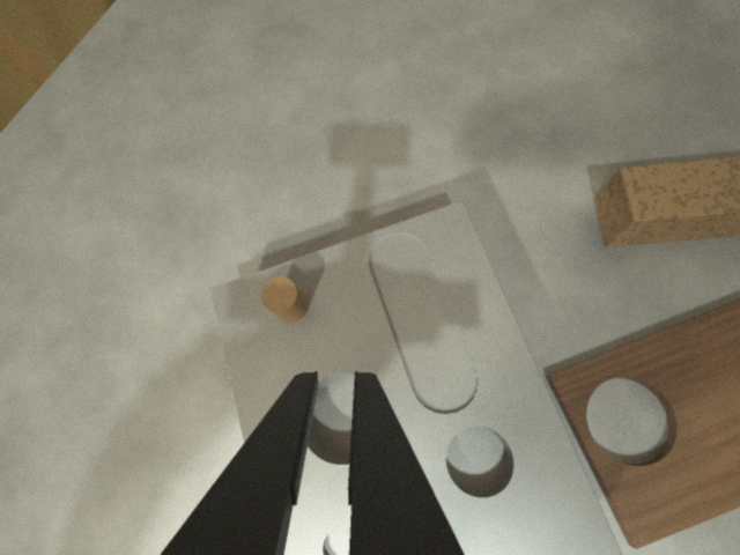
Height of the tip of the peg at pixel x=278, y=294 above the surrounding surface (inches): 1
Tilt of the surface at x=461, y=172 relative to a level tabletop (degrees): 0
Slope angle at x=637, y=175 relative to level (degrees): 0
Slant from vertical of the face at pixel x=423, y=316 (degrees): 90
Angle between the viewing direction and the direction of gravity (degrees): 18
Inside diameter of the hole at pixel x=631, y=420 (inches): 2
